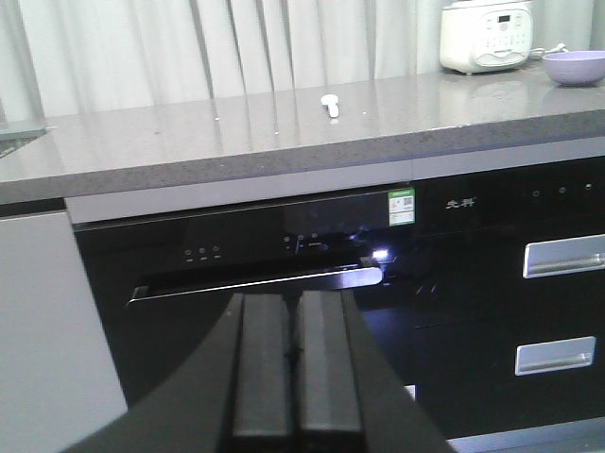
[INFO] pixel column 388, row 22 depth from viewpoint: 1313 millimetres
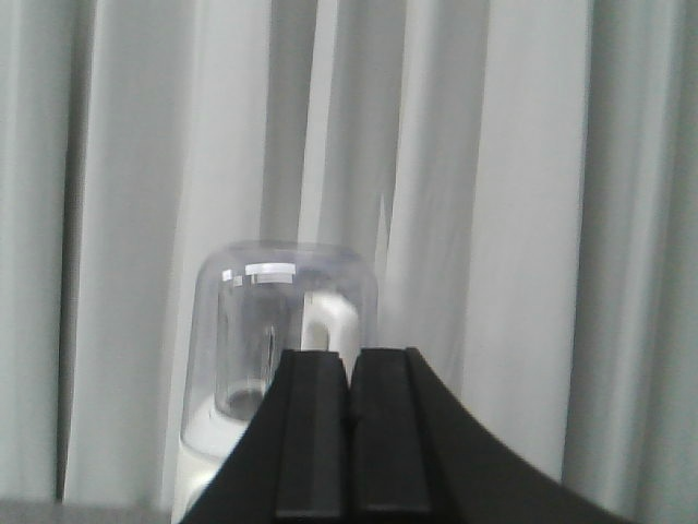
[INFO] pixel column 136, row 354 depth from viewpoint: 696 millimetres
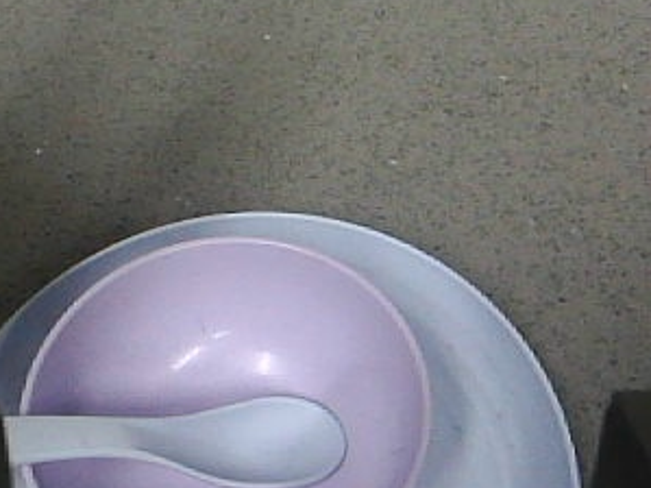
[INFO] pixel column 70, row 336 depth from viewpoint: 374 millimetres
